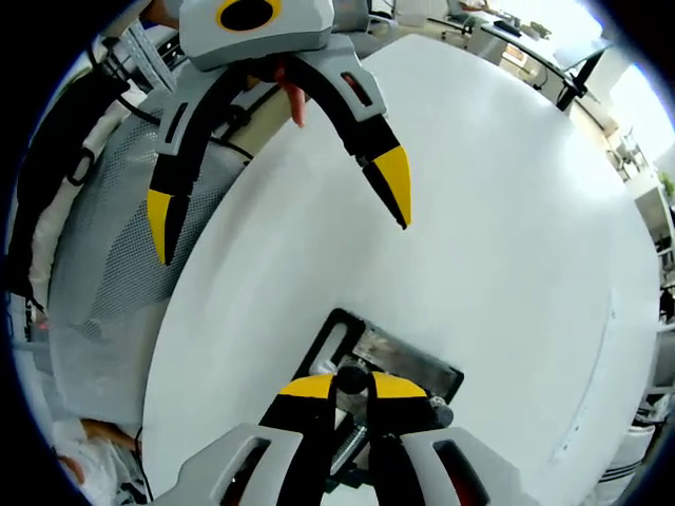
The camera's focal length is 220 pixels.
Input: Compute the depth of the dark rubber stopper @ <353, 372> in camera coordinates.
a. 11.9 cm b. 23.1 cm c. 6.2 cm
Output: a
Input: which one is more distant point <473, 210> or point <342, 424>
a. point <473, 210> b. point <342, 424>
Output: a
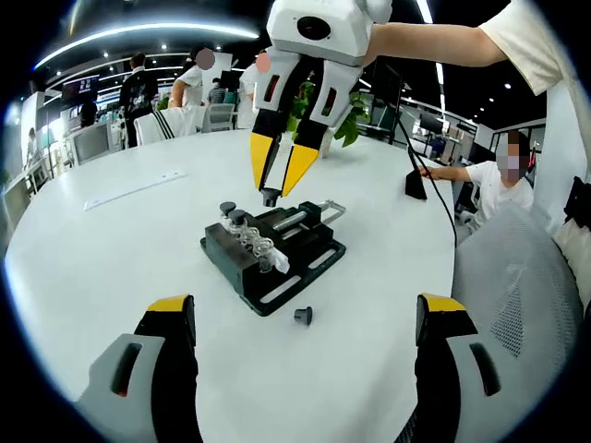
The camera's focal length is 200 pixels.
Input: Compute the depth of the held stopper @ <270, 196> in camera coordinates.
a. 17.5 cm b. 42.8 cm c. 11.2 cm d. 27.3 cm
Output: a
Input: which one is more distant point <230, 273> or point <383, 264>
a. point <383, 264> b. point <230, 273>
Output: a
